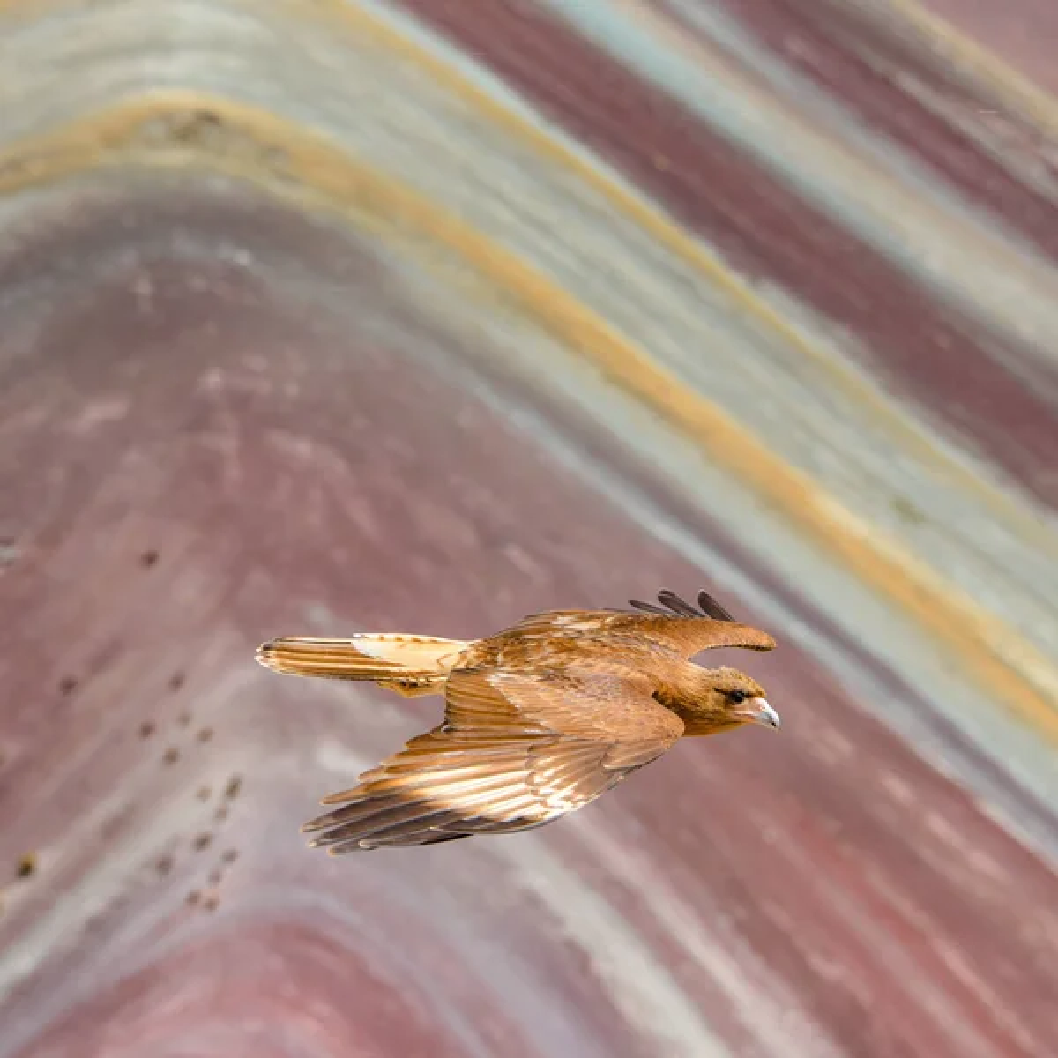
**Question:** Checking: how far is the bird seen at <528, 716> from my camera right now in m?
**Answer:** 1.47

